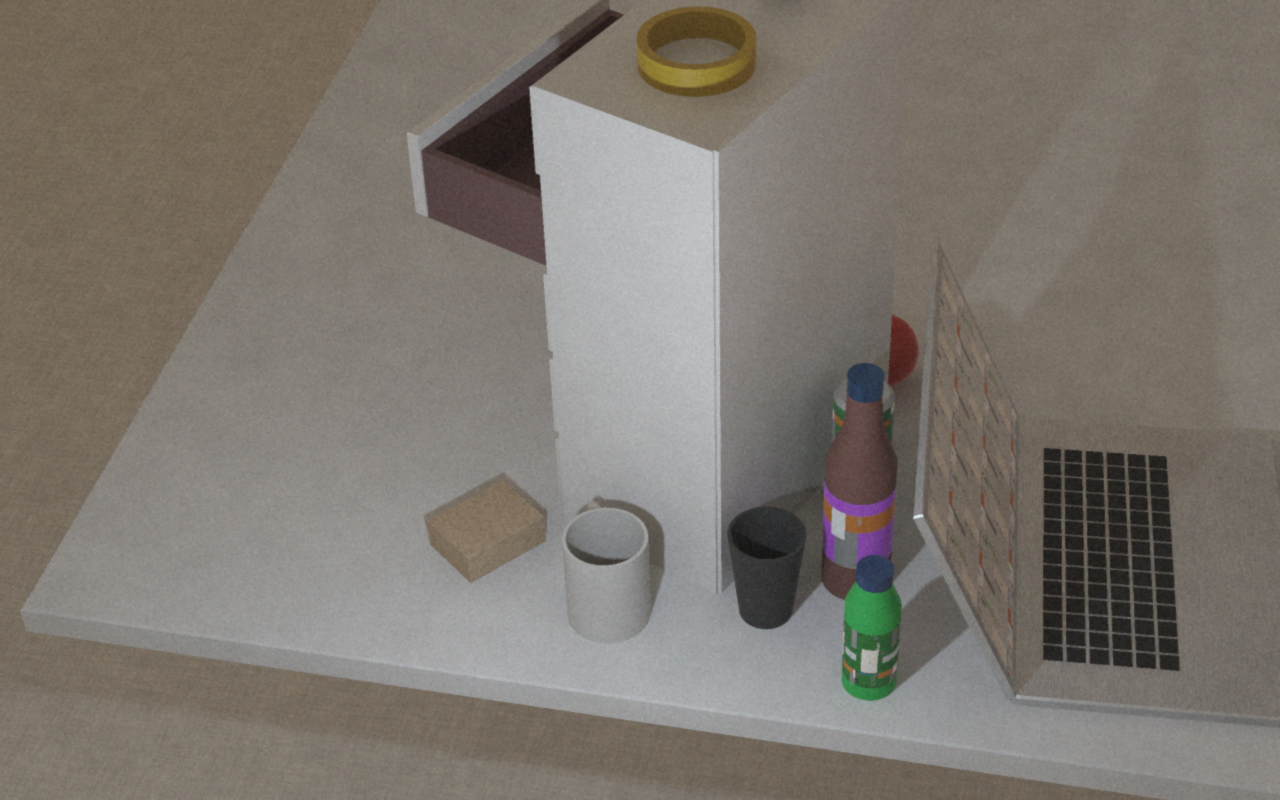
The photo places the mug at [608, 589] at a depth of 1.83 m.
Seen from the camera, pixel [212, 194] lies at a depth of 3.46 m.
The depth at the laptop at [1097, 543] is 1.92 m.
From the look of it, the box at [487, 531] is 1.93 m from the camera.
From the lens, pixel [549, 473] is about 2.03 m away.
Pixel [773, 209] lies at roughly 1.72 m from the camera.
The estimated depth of pixel [877, 760] from the camera is 2.56 m.
Measured from the camera, the closer of pixel [147, 719] and pixel [606, 94] is pixel [606, 94].
